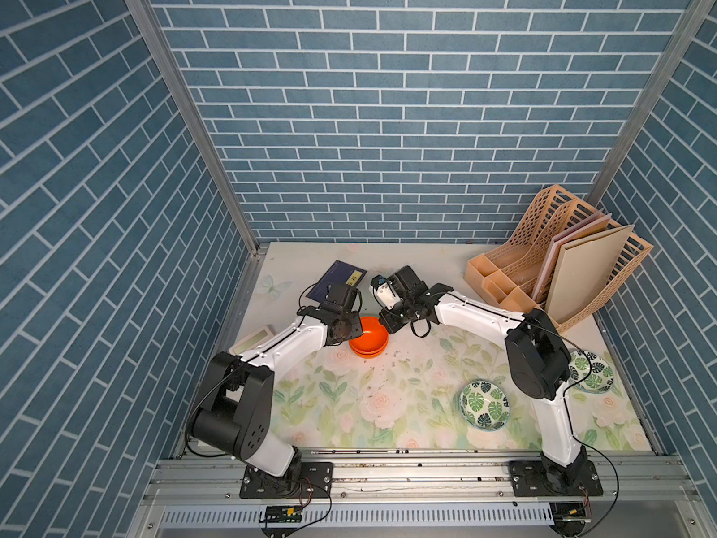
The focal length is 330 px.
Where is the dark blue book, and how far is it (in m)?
(339, 272), 1.144 m
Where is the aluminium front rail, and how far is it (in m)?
(172, 482), 0.761 m
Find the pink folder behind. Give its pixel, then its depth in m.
(541, 289), 0.940 m
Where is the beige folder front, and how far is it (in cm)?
(585, 266), 96.5 cm
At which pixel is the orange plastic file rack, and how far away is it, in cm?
(508, 273), 110.2 cm
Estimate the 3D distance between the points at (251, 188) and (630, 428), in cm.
128.3
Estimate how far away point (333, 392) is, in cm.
88.6
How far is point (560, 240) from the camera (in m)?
0.83
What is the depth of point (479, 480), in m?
0.76
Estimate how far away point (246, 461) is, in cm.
45.5
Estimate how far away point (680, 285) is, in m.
0.78
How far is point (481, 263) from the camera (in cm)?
109.7
